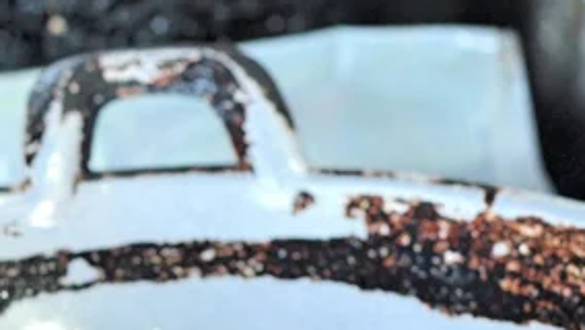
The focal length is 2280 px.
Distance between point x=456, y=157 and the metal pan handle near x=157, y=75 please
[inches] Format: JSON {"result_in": 10.6}
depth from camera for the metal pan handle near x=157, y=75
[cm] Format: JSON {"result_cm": 77.6}
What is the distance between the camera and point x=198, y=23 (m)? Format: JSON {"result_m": 0.976}
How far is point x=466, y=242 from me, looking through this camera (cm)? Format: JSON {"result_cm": 75.8}
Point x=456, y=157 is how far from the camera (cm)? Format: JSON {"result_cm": 101.4}
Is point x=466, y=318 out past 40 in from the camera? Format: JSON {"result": false}
